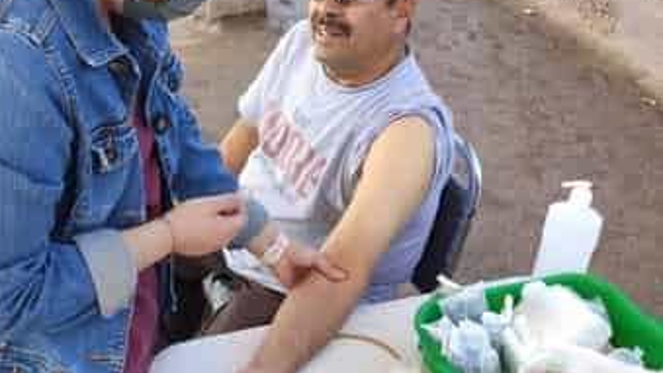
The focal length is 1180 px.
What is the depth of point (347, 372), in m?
1.43
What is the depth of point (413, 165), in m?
1.64
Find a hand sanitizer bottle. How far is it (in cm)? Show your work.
Position in the image: (570, 233)
Edges: (554, 274), (589, 182)
Apparent size = sqrt((589 - 554)^2 + (274 - 182)^2) = 98 px
Physical size ≈ 13.0 cm
Distance = focal length * physical size / apparent size = 1180 * 13.0 / 98 = 156.5 cm
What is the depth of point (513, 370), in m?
1.31
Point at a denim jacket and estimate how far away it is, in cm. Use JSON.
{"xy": [24, 211], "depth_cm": 116.6}
